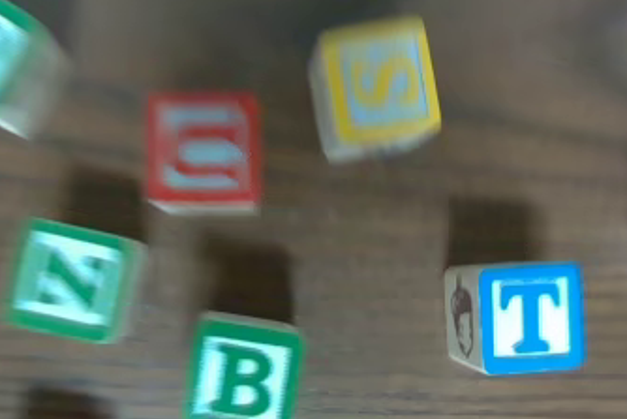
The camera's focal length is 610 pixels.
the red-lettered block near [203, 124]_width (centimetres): 3.0
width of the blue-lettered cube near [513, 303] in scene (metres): 0.039
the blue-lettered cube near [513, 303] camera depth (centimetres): 17.4
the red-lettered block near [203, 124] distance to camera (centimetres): 16.7
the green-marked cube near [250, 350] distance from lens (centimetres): 16.9
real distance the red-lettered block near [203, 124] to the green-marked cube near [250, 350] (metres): 0.063
